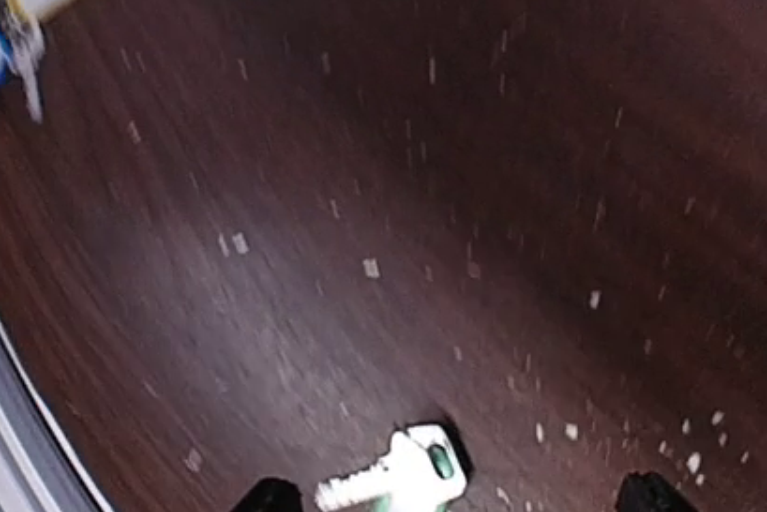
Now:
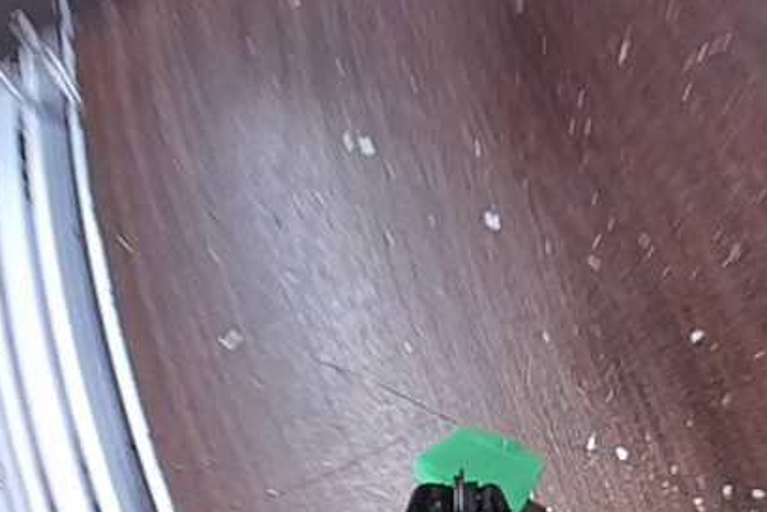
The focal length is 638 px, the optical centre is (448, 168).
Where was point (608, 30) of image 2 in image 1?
[412, 56]
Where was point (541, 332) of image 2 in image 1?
[453, 351]
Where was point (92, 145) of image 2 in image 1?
[16, 333]
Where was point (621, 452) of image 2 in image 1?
[571, 431]
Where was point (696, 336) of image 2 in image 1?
[595, 300]
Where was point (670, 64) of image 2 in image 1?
[478, 65]
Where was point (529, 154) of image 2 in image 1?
[381, 196]
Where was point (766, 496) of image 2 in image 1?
[726, 417]
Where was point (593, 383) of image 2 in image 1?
[518, 378]
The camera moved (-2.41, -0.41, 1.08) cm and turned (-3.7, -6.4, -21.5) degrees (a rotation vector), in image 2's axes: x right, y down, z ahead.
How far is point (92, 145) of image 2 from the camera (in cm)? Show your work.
In image 1: (16, 333)
Lens distortion: too large to triangulate
Depth by eye ~ 24.8 cm
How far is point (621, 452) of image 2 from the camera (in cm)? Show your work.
In image 1: (571, 431)
Lens distortion: too large to triangulate
Depth by eye ~ 17.3 cm
